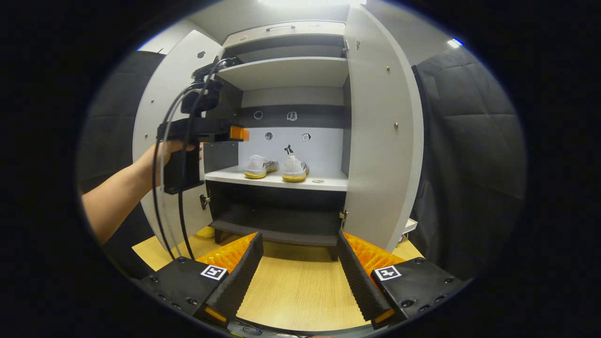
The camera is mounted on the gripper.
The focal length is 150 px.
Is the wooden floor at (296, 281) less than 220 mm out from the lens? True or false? False.
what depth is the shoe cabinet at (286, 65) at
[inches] It's roughly 15.5 in from the lens.
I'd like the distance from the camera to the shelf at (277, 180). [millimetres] Estimated at 423 mm.
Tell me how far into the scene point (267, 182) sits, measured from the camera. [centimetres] Somewhere near 40.5 cm.
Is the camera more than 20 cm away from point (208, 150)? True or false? True.
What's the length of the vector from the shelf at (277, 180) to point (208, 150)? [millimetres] Roughly 278 mm in a straight line.
